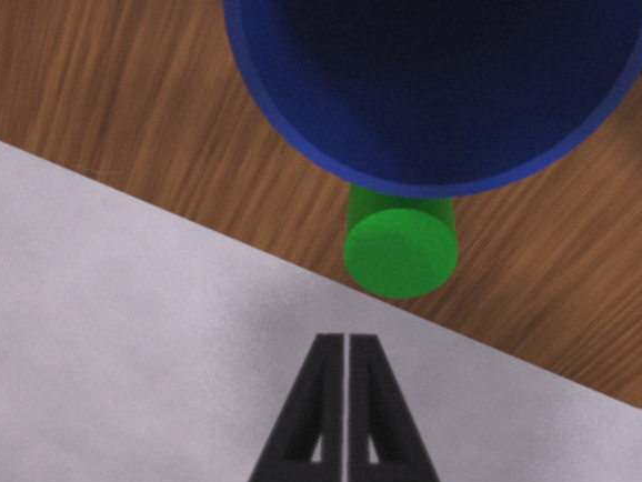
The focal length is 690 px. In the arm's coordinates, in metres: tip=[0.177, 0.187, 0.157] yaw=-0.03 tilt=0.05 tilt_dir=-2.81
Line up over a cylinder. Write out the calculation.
Cylinder: pixel (399, 242)
Going straight down, the gripper lands at: (372, 10)
Error right in the picture: about 0.010 m
Error up in the picture: about -0.031 m
Picture right, in the arm's axes = (cos(yaw), sin(yaw)) = (cos(-0.03), sin(-0.03)) = (1.000, -0.030)
Picture up, in the arm's axes = (-sin(yaw), cos(yaw)) = (0.030, 1.000)
Move = error right * picture right + error up * picture up = 0.010 * (1.000, -0.030) + (-0.031) * (0.030, 1.000) = (0.009, -0.031) m
Goal = tip + move = (0.177, 0.187) + (0.009, -0.031) = (0.186, 0.156) m
Length of the move = sqrt(0.009^2 + (-0.031)^2) = 0.032 m
Lined up before the move (within 0.02 m)? 0.032 >= 0.02, so no
